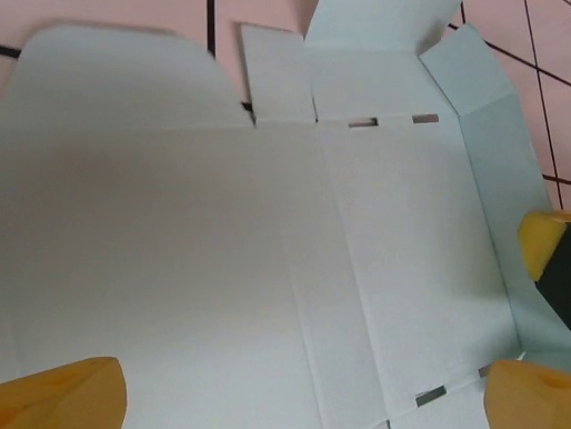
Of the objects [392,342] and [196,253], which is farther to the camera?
[392,342]

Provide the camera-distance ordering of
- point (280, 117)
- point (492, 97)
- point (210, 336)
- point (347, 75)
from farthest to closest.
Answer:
1. point (492, 97)
2. point (347, 75)
3. point (280, 117)
4. point (210, 336)

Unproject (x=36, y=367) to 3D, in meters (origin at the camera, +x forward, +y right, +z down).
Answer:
(0.139, -0.078, 0.048)

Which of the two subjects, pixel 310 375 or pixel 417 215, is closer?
pixel 310 375

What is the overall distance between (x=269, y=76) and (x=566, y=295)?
0.174m

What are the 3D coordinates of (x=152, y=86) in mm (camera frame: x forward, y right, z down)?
(180, -54, -52)

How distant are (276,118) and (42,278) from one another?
0.119m

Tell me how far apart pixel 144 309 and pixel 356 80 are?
16.4 cm

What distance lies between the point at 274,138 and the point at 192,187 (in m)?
0.049

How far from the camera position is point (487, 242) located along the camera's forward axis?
28.0 centimetres

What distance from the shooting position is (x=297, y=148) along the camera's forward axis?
21.3 centimetres

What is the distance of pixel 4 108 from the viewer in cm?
14.9

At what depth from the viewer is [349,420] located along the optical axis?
196 millimetres

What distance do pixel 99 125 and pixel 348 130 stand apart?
0.406 feet

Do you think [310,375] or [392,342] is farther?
[392,342]

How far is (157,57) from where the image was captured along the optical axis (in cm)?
18.3

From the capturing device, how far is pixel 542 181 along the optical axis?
24.7 centimetres

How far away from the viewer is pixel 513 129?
25.7cm

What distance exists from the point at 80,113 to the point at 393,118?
0.168 m

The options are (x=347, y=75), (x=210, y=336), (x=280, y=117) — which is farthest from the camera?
(x=347, y=75)

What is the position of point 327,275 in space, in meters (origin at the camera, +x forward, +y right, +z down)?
(0.206, 0.020, 0.028)

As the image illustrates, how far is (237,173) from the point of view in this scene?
0.192 metres

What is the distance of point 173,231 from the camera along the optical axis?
17.2 cm
